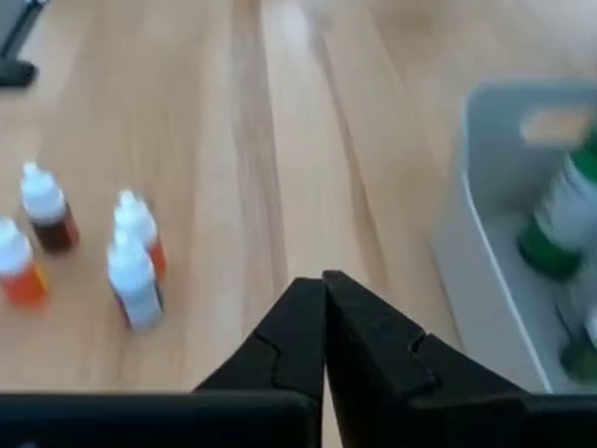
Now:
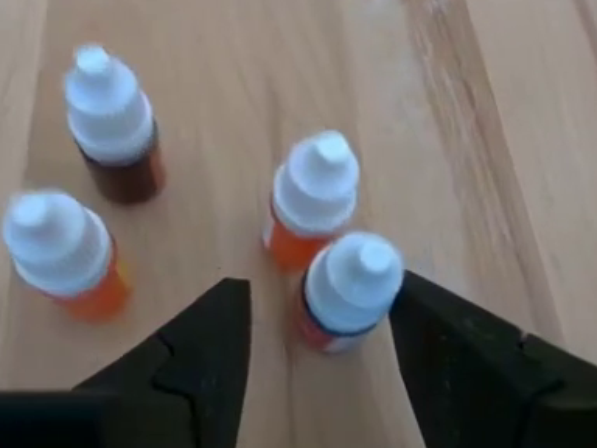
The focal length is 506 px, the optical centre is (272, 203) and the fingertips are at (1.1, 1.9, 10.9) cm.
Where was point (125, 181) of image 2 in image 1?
[50, 237]
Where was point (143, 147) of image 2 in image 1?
[59, 216]
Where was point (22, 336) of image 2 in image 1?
out of view
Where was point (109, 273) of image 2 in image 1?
[30, 267]
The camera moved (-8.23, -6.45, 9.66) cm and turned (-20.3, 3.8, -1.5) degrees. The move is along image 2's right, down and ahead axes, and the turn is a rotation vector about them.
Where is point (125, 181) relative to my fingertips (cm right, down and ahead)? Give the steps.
Match in image 1: (50, 237)
Lens distortion: small
With the camera's turn undone = (50, 237) rotated by (20.3, -3.8, 1.5) degrees = (-1, 45)
Shift in y = 45 - 181 = -136 px
Pixels from centre = 45 - 203 = -158 px
Depth = (focal length * move down - pixels from centre * move ahead) / shift = (506 * (-6.45) - (-158) * 9.66) / (-136) = (-3263.7 - (-1526.28)) / (-136) = -1737.42 / (-136) = 12.8 cm
Right of the camera = (x - centre x) * depth / focal length = (125 - 272) * 12.8 / 506 = -3.7 cm
Down from the camera = (y - centre y) * depth / focal length = (181 - 203) * 12.8 / 506 = -0.6 cm
Offset = (right, down, depth) - fingertips = (-3.7, -0.6, 12.8) - (1.1, 1.9, 10.9) = (-4.8, -2.5, 1.9) cm
Between the fingers? no
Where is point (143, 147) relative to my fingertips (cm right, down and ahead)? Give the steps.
Match in image 1: (59, 216)
Lens distortion: small
With the camera's turn undone = (59, 216) rotated by (20.3, -3.8, 1.5) degrees = (6, 21)
Shift in x = 6 - 143 = -137 px
Pixels from centre = 6 - 272 = -266 px
Depth = (focal length * move right - pixels from centre * move ahead) / shift = (506 * (-8.23) - (-266) * 9.66) / (-137) = (-4164.38 - (-2569.56)) / (-137) = -1594.82 / (-137) = 11.6 cm
Right of the camera = (x - centre x) * depth / focal length = (143 - 272) * 11.6 / 506 = -3.0 cm
Down from the camera = (y - centre y) * depth / focal length = (147 - 203) * 11.6 / 506 = -1.3 cm
Offset = (right, down, depth) - fingertips = (-3.0, -1.3, 11.6) - (1.1, 1.9, 10.9) = (-4.1, -3.2, 0.7) cm
Between the fingers? no
